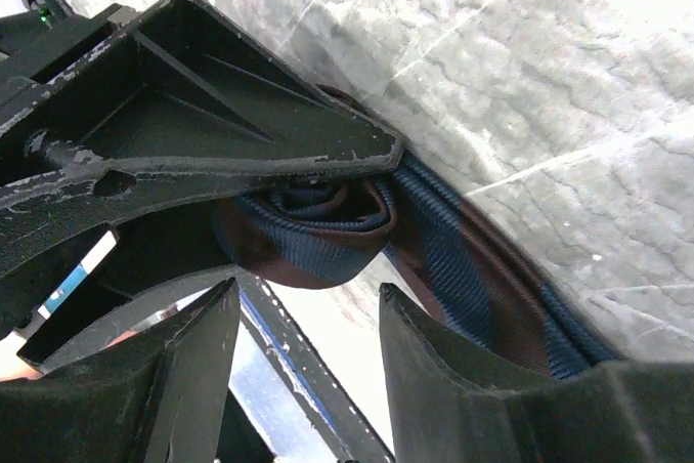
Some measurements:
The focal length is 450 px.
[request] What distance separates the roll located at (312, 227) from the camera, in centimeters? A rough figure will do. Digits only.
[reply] 13
